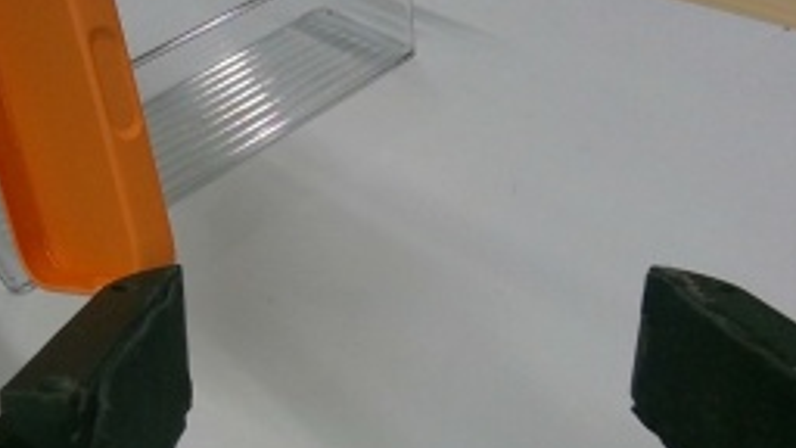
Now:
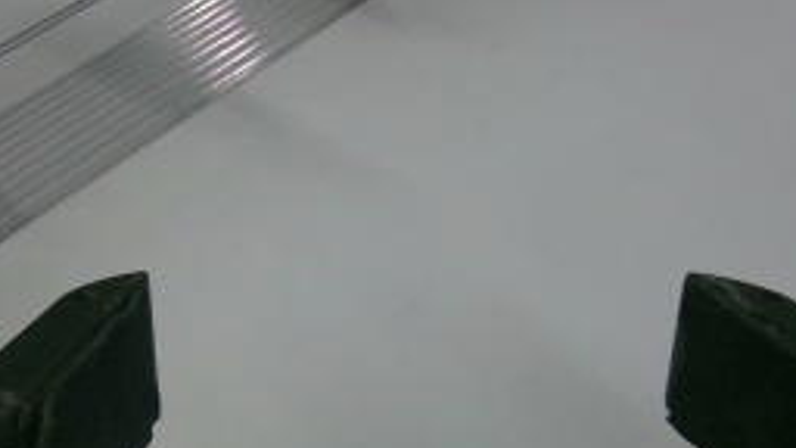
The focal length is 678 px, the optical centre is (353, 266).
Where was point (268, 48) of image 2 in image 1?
[305, 106]
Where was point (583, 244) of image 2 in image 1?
[615, 310]
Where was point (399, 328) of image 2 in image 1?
[437, 386]
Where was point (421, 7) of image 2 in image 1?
[453, 74]
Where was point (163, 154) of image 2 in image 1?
[202, 204]
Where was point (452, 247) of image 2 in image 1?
[487, 308]
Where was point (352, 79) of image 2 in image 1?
[387, 140]
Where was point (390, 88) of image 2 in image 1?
[424, 151]
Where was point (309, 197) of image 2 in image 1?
[346, 253]
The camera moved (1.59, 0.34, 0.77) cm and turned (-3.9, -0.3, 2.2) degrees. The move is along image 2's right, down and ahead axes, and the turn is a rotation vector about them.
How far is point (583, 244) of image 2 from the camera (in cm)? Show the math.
In image 1: (615, 310)
Lens distortion: small
Corrected for the turn = (615, 310) rotated by (3.9, 0.3, -2.2) degrees = (619, 254)
Parallax in x = 619 − 583 = 36 px
Pixels from centre = 619 − 353 = 266 px
Depth = (focal length × move right − pixels from centre × move ahead) ÷ parallax = (678 × 1.59 − 266 × 0.77) ÷ 36 = (1078.02 − 204.82) ÷ 36 = 873.2 ÷ 36 = 24.3 cm
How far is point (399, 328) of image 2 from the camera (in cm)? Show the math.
In image 1: (437, 386)
Lens distortion: small
Corrected for the turn = (437, 386) rotated by (3.9, 0.3, -2.2) degrees = (443, 336)
Parallax in x = 443 − 399 = 44 px
Pixels from centre = 443 − 353 = 90 px
Depth = (focal length × move right − pixels from centre × move ahead) ÷ parallax = (678 × 1.59 − 90 × 0.77) ÷ 44 = (1078.02 − 69.3) ÷ 44 = 1008.72 ÷ 44 = 22.9 cm
